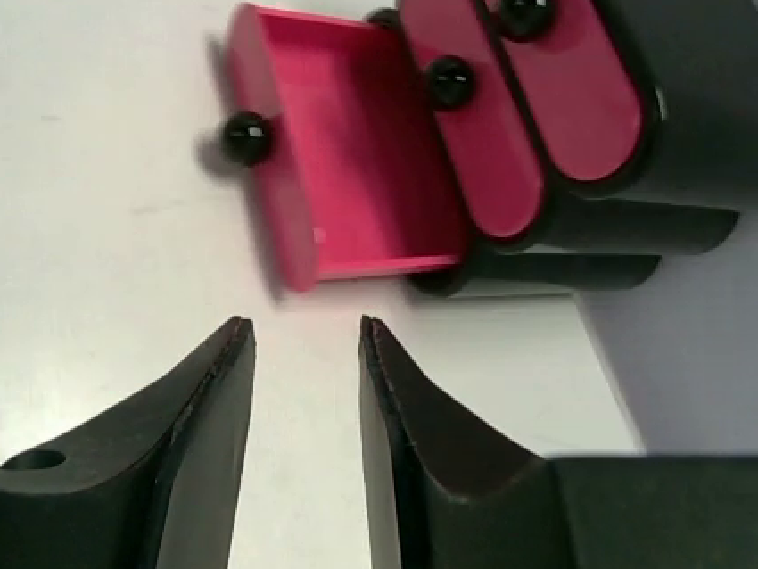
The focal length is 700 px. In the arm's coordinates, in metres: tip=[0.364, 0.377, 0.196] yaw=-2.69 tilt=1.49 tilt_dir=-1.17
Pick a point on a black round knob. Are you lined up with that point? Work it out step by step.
Black round knob: pixel (525, 11)
Going straight down, the gripper lands at: (79, 508)
Offset right in the picture ≈ 0.121 m
Offset up in the picture ≈ 0.213 m
Picture right, in the arm's axes = (cos(yaw), sin(yaw)) = (cos(-2.69), sin(-2.69)) = (-0.900, -0.436)
Picture up, in the arm's axes = (-sin(yaw), cos(yaw)) = (0.436, -0.900)
Move = offset right × picture right + offset up × picture up = 0.121 × (-0.900, -0.436) + 0.213 × (0.436, -0.900) = (-0.016, -0.244) m
New position = tip + move = (0.364, 0.377) + (-0.016, -0.244) = (0.348, 0.133) m
Distance to move = √((-0.016)² + (-0.244)²) = 0.245 m
Lined up (within 0.02 m)? 0.245 ≥ 0.02, so no
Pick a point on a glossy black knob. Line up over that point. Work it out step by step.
Glossy black knob: pixel (450, 77)
Going straight down, the gripper lands at: (79, 508)
Offset right in the picture ≈ 0.122 m
Offset up in the picture ≈ 0.219 m
Picture right, in the arm's axes = (cos(yaw), sin(yaw)) = (cos(-2.69), sin(-2.69)) = (-0.900, -0.436)
Picture up, in the arm's axes = (-sin(yaw), cos(yaw)) = (0.436, -0.900)
Move = offset right × picture right + offset up × picture up = 0.122 × (-0.900, -0.436) + 0.219 × (0.436, -0.900) = (-0.014, -0.250) m
New position = tip + move = (0.364, 0.377) + (-0.014, -0.250) = (0.350, 0.127) m
Distance to move = √((-0.014)² + (-0.250)²) = 0.250 m
Lined up before moving (within 0.02 m)? 0.250 ≥ 0.02, so no
